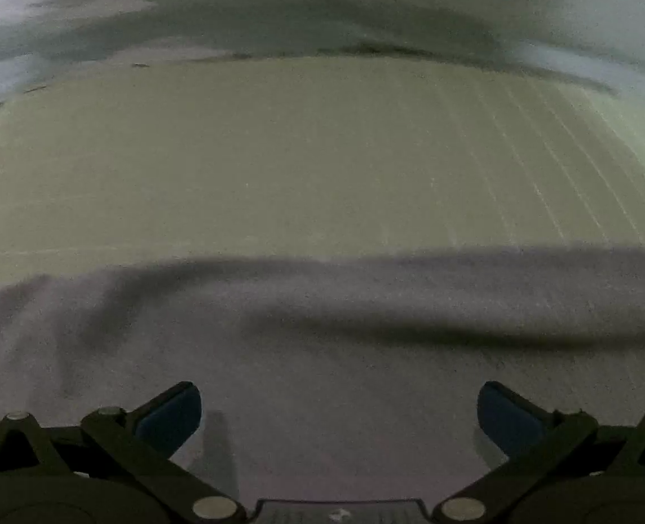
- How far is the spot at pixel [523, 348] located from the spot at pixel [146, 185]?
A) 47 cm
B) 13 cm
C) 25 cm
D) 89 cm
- C
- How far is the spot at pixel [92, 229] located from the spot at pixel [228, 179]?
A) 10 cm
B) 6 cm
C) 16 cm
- A
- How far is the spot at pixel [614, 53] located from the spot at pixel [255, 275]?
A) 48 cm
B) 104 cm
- A
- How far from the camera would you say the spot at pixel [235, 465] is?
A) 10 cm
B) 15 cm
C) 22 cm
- B
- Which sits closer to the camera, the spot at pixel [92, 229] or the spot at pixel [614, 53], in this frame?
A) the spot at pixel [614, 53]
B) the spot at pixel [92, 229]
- B
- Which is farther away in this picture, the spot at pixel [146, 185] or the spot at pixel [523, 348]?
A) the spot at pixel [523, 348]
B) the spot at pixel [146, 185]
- B
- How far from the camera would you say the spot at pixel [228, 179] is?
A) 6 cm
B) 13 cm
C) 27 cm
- C
